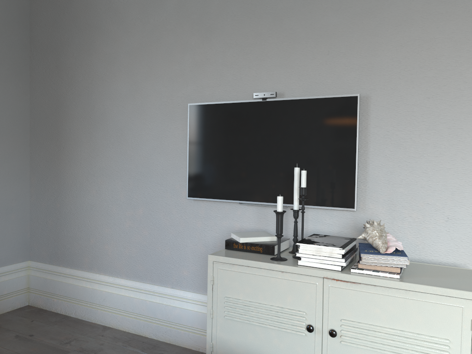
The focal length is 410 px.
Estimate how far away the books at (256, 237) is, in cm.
215.6
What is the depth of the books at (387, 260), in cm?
178.3
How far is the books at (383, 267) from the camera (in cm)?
180.3
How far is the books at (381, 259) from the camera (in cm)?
179.0
